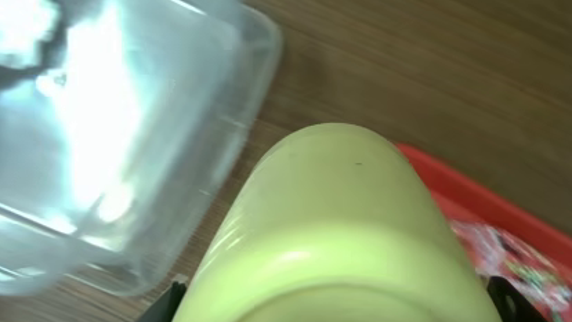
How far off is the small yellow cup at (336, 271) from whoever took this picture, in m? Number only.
0.065

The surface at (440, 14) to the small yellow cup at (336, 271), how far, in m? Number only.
0.293

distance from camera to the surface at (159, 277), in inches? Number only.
10.6

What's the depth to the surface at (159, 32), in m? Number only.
0.298

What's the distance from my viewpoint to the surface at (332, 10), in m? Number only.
0.309

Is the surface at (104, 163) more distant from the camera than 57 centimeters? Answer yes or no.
No.

